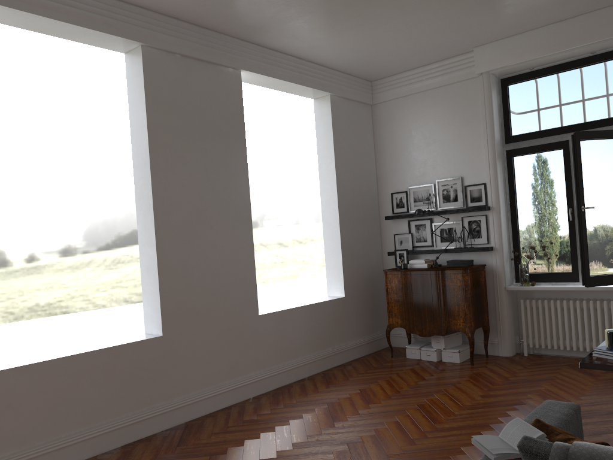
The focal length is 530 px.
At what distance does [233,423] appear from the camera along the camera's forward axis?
16.5 feet

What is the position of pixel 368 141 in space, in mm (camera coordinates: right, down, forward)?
(923, -1489, 7910)

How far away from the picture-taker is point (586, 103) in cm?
638

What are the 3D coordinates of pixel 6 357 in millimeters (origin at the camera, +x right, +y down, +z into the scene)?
(-6662, 2566, 11778)

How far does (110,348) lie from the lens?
465 cm

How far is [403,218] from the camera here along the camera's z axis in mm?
7567

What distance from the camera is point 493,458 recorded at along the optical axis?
7.63 feet

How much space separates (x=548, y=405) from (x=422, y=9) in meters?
4.21

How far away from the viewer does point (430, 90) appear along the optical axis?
7381 mm

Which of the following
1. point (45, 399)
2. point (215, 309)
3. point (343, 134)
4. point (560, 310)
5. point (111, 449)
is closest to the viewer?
point (45, 399)

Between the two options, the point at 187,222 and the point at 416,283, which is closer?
the point at 187,222

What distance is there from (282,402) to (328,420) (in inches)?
31.0

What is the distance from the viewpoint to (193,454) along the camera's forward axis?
14.2 feet

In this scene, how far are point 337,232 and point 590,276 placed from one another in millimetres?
3102

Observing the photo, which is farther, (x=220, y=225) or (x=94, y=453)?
(x=220, y=225)

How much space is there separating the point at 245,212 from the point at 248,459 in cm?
272

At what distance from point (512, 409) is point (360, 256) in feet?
10.6

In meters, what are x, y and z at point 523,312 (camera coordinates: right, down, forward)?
(2.79, 0.91, 6.82)

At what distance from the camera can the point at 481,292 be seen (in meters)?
6.77

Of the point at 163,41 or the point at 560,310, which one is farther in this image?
the point at 560,310

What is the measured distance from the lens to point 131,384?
4.78m

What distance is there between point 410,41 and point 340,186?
2049 mm

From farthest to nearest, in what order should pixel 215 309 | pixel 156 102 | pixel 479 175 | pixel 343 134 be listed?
1. pixel 343 134
2. pixel 479 175
3. pixel 215 309
4. pixel 156 102
